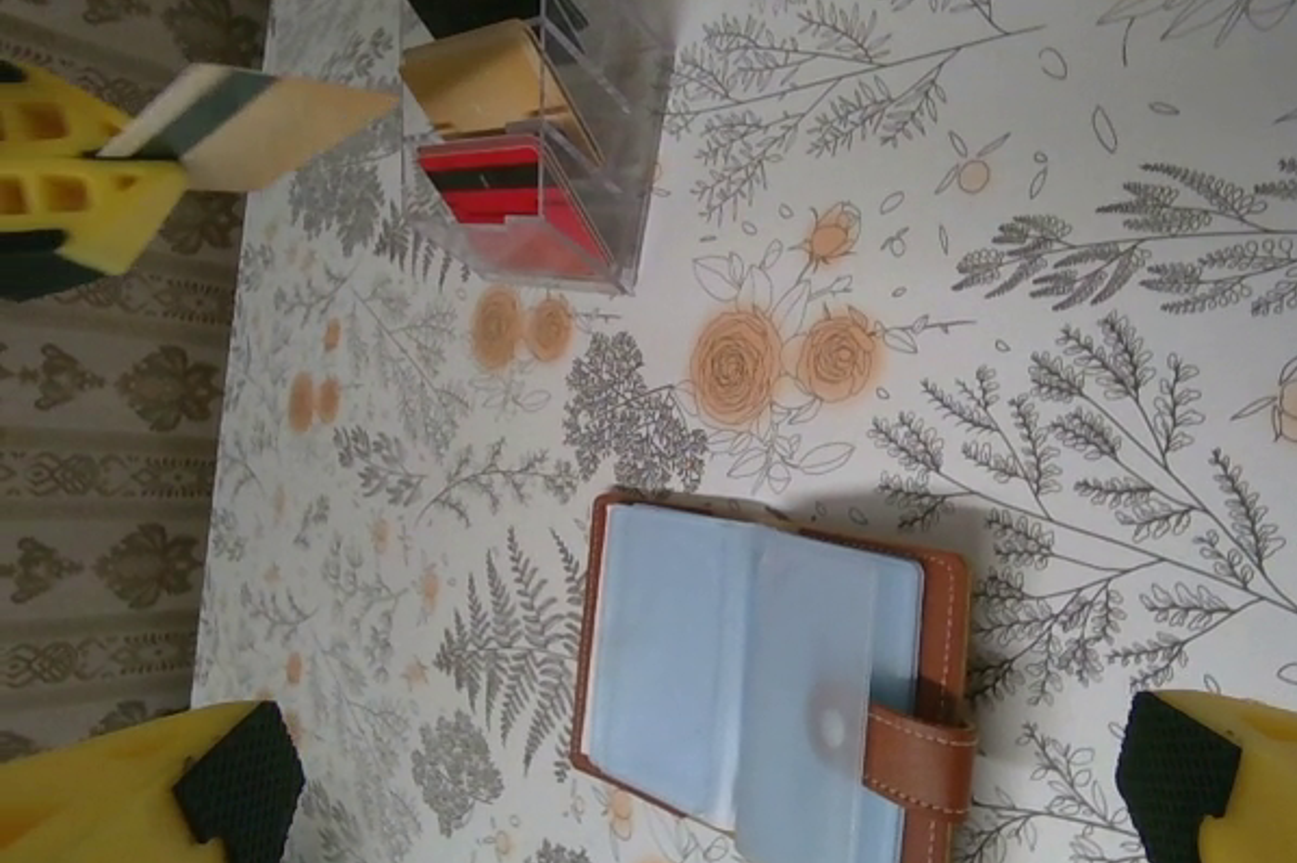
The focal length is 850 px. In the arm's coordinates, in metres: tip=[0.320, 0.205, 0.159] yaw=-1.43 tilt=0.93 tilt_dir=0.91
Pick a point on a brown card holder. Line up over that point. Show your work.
Brown card holder: at (918, 760)
Spot straight below the gripper: (1132, 635)
Error right in the image ~ -0.041 m
Error up in the image ~ -0.028 m
Image right, in the arm's axes = (cos(yaw), sin(yaw)) = (cos(-1.43), sin(-1.43)) = (0.140, -0.990)
Image up, in the arm's axes = (-sin(yaw), cos(yaw)) = (0.990, 0.140)
Move = error right * image right + error up * image up = -0.041 * (0.140, -0.990) + (-0.028) * (0.990, 0.140) = (-0.033, 0.037) m
New position = tip + move = (0.320, 0.205) + (-0.033, 0.037) = (0.287, 0.242) m
Distance to move = sqrt((-0.033)**2 + 0.037**2) = 0.050 m
Lined up before the move (within 0.02 m)? 0.050 >= 0.02, so no
